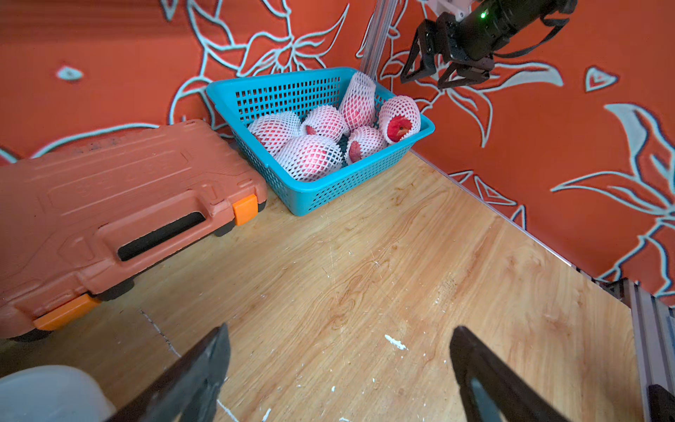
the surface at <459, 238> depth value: 43.8 cm
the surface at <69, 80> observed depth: 27.6 cm
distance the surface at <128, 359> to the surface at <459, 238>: 48.0 cm
